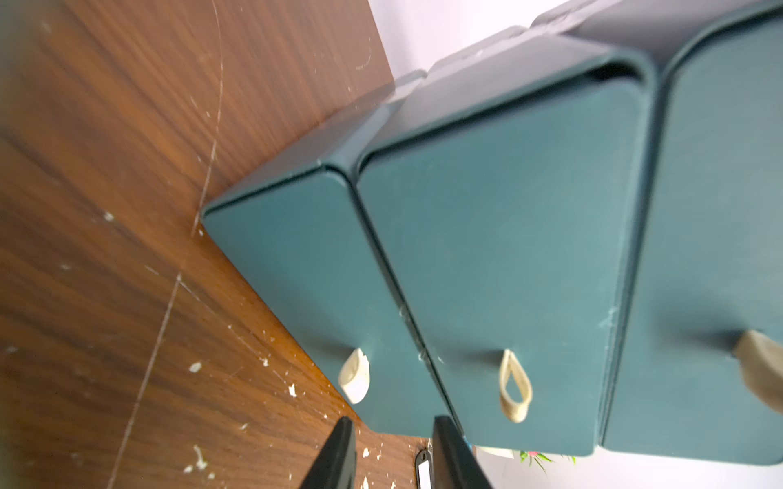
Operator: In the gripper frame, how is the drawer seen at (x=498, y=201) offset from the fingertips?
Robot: Right by 3.0 cm / up by 6.9 cm / forward by 1.4 cm.
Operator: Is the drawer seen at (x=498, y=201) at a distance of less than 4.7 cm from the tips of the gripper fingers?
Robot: No.
